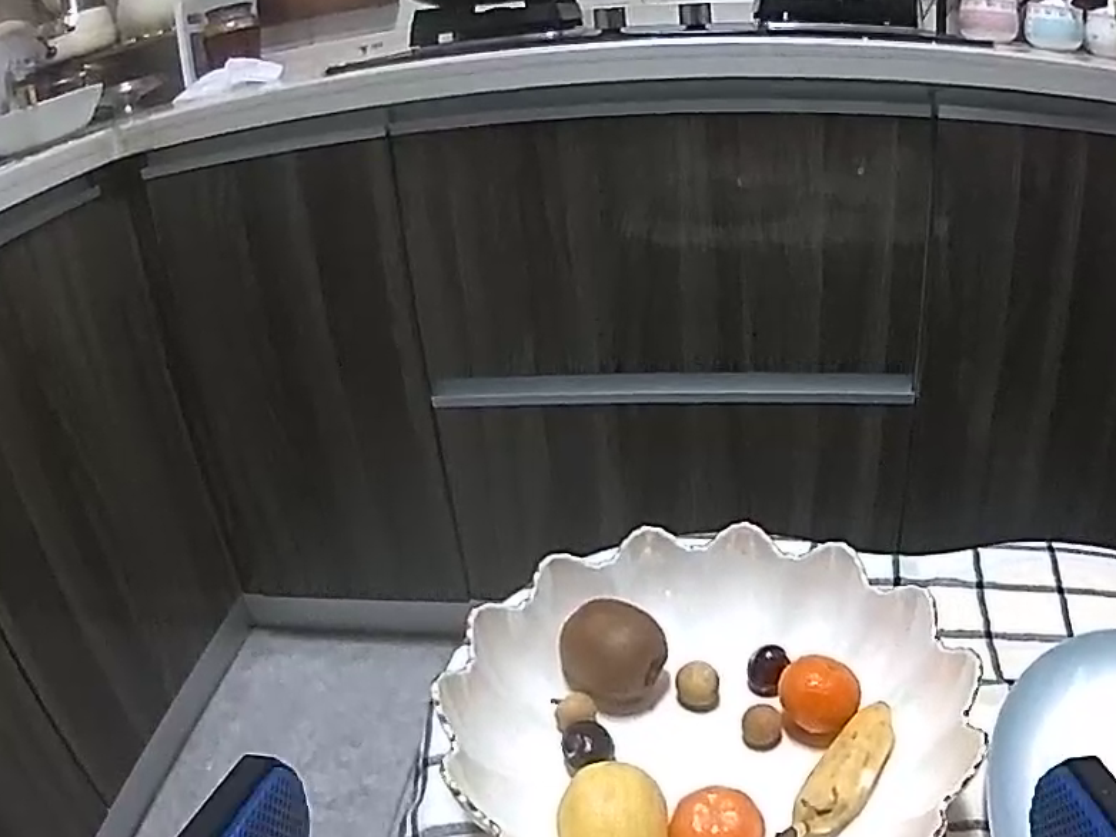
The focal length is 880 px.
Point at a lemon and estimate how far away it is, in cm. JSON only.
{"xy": [611, 809], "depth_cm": 38.9}
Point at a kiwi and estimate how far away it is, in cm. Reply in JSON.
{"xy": [611, 649], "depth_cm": 49.7}
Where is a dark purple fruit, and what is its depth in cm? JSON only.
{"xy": [595, 739], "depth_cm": 46.9}
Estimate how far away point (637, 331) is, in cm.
100.6
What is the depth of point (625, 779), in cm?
40.3
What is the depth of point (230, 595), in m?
1.245
